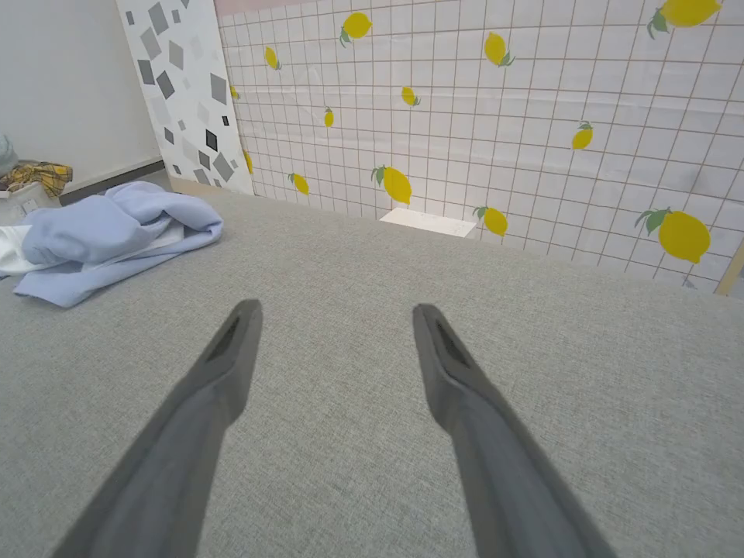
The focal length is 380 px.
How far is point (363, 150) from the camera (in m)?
1.008
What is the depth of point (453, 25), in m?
0.740
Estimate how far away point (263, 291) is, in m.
0.344
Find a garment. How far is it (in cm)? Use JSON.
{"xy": [91, 237], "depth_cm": 36.8}
